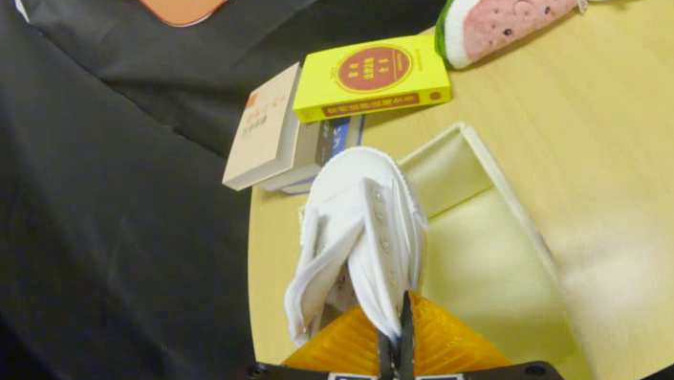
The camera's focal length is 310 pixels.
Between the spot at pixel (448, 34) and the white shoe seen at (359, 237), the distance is 44.8 centimetres.
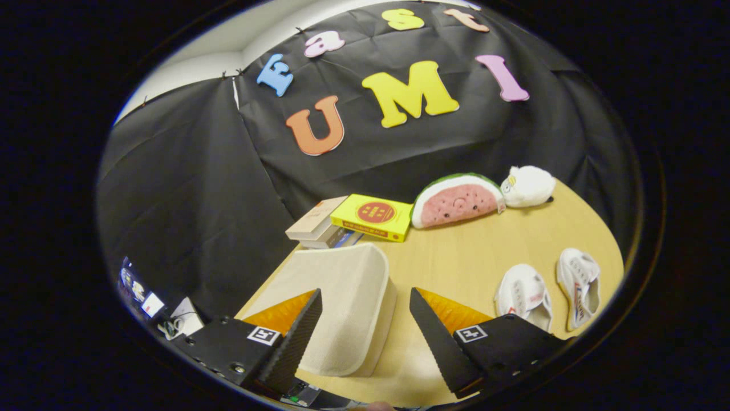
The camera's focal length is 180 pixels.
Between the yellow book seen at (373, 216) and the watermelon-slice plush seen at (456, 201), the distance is 27.3 centimetres.
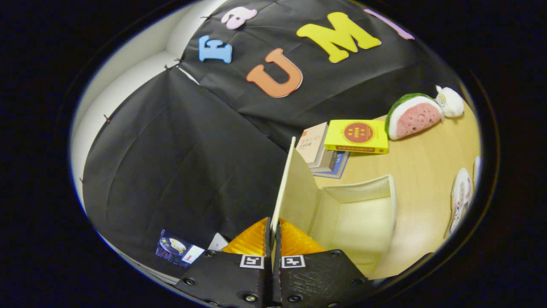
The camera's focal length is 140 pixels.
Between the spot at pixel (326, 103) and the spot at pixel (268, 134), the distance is 52.0 centimetres.
